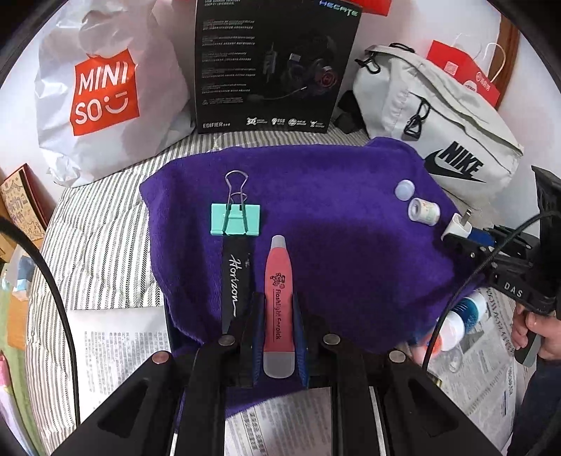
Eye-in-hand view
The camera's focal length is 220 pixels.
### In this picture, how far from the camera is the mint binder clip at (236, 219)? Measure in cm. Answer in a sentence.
The depth of the mint binder clip at (236, 219) is 17.6 cm.

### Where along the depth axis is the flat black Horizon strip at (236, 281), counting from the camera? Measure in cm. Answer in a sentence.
The estimated depth of the flat black Horizon strip at (236, 281) from the camera is 14.8 cm.

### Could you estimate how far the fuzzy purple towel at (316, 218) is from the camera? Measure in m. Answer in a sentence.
From the lens, the fuzzy purple towel at (316, 218) is about 0.204 m away.

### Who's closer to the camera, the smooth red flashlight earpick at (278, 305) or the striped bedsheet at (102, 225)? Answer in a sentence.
In the comparison between the smooth red flashlight earpick at (278, 305) and the striped bedsheet at (102, 225), the closer to the camera is the smooth red flashlight earpick.

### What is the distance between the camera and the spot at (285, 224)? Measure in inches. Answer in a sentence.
In camera coordinates, the spot at (285, 224) has a depth of 7.7 in.

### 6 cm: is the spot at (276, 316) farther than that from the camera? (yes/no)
yes

